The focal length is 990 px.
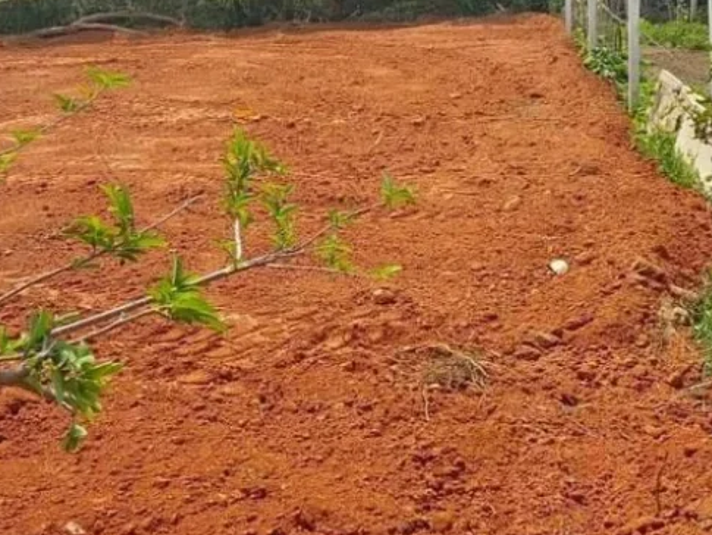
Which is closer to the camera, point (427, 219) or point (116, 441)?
point (116, 441)

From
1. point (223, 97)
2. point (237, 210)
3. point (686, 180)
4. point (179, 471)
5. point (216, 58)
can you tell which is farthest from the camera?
point (216, 58)

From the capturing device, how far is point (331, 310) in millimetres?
4325

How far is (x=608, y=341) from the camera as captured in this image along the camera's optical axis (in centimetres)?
397

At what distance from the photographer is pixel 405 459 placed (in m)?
3.14

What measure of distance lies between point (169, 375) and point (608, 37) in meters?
8.95

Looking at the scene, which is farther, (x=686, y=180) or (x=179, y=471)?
(x=686, y=180)

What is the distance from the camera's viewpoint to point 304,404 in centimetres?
349

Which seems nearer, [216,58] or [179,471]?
[179,471]

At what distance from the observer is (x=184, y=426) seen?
3.33m

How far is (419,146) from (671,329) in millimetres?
3569

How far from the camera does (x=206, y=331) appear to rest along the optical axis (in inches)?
163

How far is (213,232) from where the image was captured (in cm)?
540

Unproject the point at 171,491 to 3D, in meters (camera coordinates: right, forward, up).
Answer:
(-0.53, 2.92, -0.64)

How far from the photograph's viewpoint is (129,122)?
8735 millimetres

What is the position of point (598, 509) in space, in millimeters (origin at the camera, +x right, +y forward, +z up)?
(700, 2942, -692)

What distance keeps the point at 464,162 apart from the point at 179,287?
17.7 ft

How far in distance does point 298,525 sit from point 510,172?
154 inches

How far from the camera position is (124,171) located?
7.01 m

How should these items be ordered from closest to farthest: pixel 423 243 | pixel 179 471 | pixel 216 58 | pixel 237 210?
1. pixel 237 210
2. pixel 179 471
3. pixel 423 243
4. pixel 216 58

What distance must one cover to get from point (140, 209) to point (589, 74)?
574 cm

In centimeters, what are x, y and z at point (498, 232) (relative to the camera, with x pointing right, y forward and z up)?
(74, 517, 18)

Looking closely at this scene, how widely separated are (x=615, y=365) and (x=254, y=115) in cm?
567
